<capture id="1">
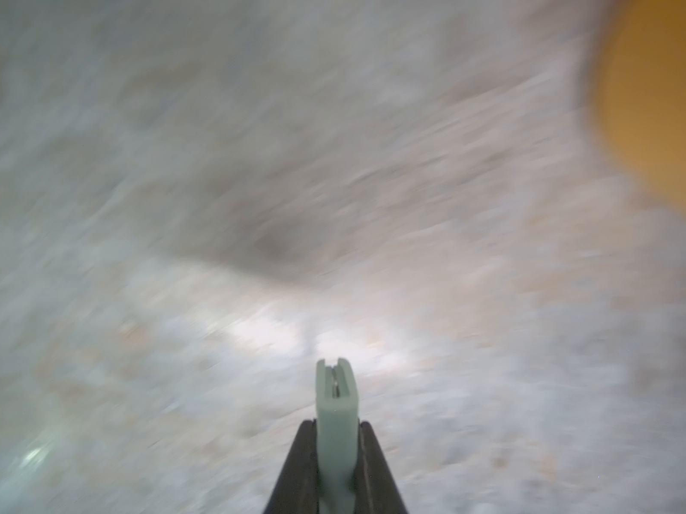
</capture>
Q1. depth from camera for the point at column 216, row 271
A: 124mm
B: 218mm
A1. A

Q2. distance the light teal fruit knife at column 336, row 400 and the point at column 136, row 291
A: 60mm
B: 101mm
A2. B

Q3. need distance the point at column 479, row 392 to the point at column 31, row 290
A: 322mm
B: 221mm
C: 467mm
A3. B

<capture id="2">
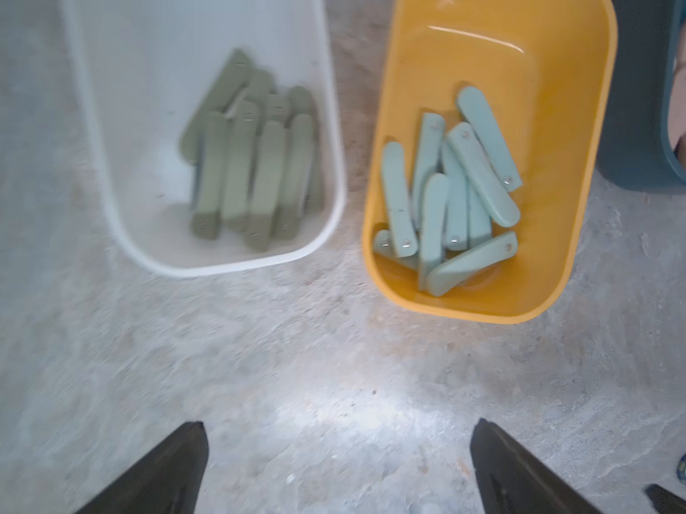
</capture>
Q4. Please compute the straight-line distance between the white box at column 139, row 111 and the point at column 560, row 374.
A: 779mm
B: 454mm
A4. B

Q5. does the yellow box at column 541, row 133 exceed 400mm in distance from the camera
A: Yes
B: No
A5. B

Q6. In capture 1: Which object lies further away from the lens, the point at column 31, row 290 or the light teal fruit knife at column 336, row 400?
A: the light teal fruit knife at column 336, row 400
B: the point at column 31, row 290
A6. B

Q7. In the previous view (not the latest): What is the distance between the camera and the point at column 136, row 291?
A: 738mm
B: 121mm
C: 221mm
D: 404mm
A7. B

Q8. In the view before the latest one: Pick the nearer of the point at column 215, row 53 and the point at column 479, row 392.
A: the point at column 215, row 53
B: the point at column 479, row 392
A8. A

